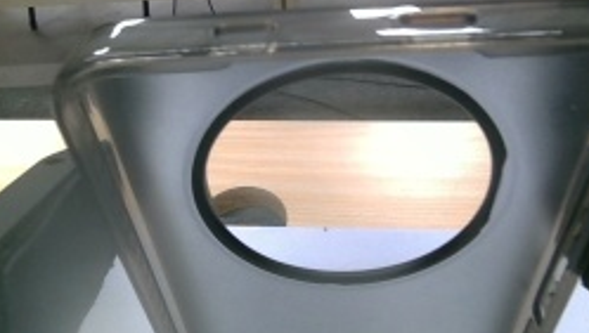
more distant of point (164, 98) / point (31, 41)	Point (31, 41).
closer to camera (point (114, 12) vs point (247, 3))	Point (247, 3).
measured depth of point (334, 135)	0.326 m.
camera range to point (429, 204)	0.276 m.
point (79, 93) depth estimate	0.060 m.
